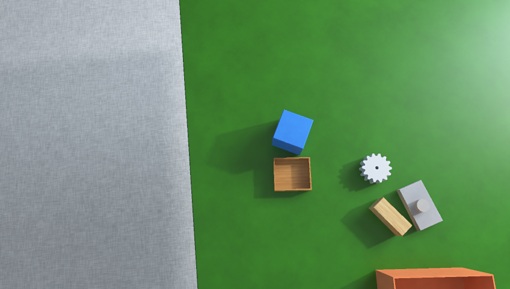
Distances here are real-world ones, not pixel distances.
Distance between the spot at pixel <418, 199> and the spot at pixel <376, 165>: 9 cm
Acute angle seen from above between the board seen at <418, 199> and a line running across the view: 67 degrees
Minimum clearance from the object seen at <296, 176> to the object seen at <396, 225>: 11 cm
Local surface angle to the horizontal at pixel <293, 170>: 0 degrees
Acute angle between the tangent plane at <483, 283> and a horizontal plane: 90 degrees
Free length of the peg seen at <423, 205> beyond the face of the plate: 1 cm
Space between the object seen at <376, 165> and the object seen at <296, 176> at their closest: 9 cm
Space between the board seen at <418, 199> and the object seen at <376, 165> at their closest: 3 cm
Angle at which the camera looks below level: 77 degrees
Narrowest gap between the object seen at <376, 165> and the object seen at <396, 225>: 3 cm
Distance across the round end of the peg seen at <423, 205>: 2 cm
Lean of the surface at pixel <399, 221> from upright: 90 degrees
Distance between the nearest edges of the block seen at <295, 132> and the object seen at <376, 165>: 11 cm
